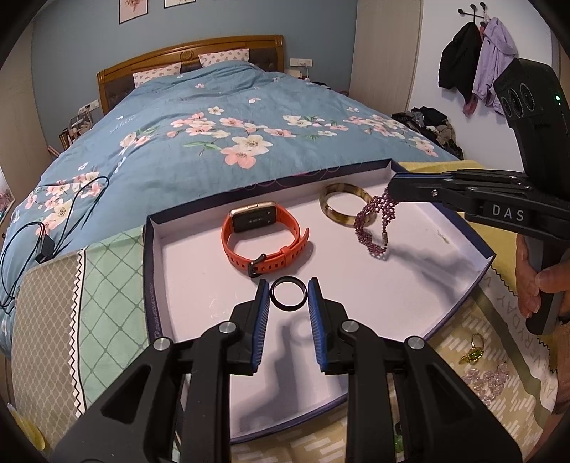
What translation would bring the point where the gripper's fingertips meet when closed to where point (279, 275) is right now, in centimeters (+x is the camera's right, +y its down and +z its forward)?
(-0.6, 0.1, 4.1)

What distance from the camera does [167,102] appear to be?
0.766 m

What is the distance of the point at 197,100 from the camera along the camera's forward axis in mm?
804

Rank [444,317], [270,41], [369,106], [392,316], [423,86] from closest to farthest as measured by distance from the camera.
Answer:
[444,317]
[392,316]
[423,86]
[270,41]
[369,106]

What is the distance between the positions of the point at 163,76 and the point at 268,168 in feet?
5.589

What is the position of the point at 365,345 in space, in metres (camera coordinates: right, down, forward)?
(0.028, 0.042, 0.067)

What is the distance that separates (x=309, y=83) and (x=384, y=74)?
1.071 metres

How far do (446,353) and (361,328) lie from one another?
0.408ft

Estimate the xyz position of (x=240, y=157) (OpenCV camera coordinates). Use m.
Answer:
(-0.093, -0.142, 0.414)

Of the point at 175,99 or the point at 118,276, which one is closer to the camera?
the point at 118,276

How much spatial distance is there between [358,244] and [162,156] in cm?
42.4

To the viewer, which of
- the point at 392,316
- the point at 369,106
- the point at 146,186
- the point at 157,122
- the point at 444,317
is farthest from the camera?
the point at 369,106

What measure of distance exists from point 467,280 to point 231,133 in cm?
56.6

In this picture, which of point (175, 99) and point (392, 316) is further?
point (175, 99)

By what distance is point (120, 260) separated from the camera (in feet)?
0.560

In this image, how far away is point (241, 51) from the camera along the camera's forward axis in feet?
4.611

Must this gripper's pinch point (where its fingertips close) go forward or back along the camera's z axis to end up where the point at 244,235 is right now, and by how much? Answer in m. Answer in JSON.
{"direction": "forward", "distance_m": 0.069}

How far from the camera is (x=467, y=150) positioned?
1143 mm

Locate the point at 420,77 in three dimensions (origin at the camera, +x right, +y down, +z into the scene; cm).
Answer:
(113.8, -129.7, 126.8)

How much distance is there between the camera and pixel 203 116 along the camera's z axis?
0.610 m

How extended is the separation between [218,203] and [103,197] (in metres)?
0.343

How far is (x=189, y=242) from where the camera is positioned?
0.191m

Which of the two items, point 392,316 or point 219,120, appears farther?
point 219,120

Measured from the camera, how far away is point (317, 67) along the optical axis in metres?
1.903

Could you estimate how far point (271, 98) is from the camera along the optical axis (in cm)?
94.1

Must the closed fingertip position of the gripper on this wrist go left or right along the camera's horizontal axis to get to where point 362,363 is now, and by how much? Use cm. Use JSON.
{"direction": "right", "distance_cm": 2.5}

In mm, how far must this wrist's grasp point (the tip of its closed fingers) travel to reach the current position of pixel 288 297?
33
